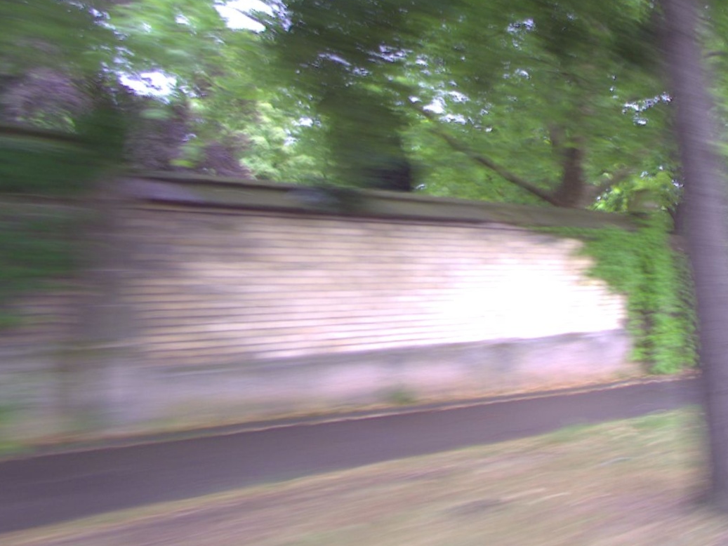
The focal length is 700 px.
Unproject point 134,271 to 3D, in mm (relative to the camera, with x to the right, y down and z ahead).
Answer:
(-2159, -5, 7020)

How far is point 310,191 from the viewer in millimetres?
7989

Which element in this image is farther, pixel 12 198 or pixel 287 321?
pixel 287 321

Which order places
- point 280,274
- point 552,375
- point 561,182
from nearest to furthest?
point 280,274, point 552,375, point 561,182

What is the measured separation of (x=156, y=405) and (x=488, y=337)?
4.57 m

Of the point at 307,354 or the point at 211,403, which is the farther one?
the point at 307,354

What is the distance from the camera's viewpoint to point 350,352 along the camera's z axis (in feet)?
27.4

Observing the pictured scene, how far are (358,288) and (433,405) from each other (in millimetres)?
1660

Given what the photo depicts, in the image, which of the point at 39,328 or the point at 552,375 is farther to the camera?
the point at 552,375

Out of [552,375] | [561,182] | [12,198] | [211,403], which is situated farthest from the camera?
[561,182]

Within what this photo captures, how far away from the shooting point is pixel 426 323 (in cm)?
902

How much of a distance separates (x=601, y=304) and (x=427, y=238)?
374cm

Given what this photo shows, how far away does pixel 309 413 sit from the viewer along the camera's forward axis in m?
7.57

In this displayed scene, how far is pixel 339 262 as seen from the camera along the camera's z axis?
8335 mm

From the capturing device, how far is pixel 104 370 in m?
6.53

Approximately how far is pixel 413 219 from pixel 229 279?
2.51 m

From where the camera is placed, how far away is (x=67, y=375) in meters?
6.65

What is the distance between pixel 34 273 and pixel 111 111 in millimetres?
1530

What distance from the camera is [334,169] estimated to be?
22.9ft

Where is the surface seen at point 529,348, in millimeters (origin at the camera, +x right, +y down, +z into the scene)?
(2445, 1064, 10008)

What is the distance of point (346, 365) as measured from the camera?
27.2 ft

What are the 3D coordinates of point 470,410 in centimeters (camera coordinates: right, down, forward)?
(130, 160, 829)

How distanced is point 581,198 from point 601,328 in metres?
3.29
